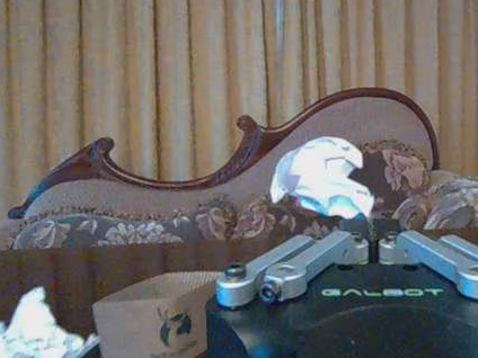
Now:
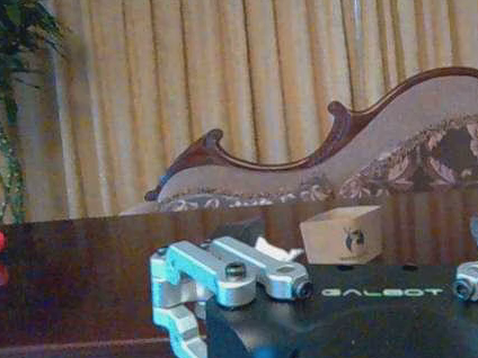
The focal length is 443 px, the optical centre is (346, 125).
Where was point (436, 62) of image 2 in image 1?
[359, 82]
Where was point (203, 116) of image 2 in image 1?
[97, 121]
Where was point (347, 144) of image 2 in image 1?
[256, 163]
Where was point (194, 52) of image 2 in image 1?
[92, 49]
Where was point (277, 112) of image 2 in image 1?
[184, 122]
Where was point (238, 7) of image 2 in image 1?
[147, 4]
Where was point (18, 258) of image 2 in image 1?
out of view
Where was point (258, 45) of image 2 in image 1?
[168, 48]
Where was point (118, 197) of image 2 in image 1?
out of view
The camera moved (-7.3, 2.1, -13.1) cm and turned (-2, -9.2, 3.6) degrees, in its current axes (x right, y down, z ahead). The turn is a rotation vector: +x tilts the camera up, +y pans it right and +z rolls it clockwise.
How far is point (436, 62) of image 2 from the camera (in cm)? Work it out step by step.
In image 1: (359, 82)
Lens distortion: small
Corrected for the turn = (359, 82) rotated by (2, 9.2, -3.6) degrees = (428, 62)
Parallax in x = 428 - 436 = -8 px, too small to triangulate
Depth ~ 248.7 cm
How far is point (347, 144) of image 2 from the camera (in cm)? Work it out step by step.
In image 1: (256, 163)
Lens distortion: small
Corrected for the turn = (256, 163) rotated by (2, 9.2, -3.6) degrees = (330, 150)
Parallax in x = 330 - 347 = -17 px
Pixels from centre = 330 - 346 = -16 px
Depth = (focal length * move right - pixels from centre * move ahead) / parallax = (443 * (-7.3) - (-16) * (-13.1)) / (-17) = (-3233.9 - 209.6) / (-17) = -3443.5 / (-17) = 202.6 cm
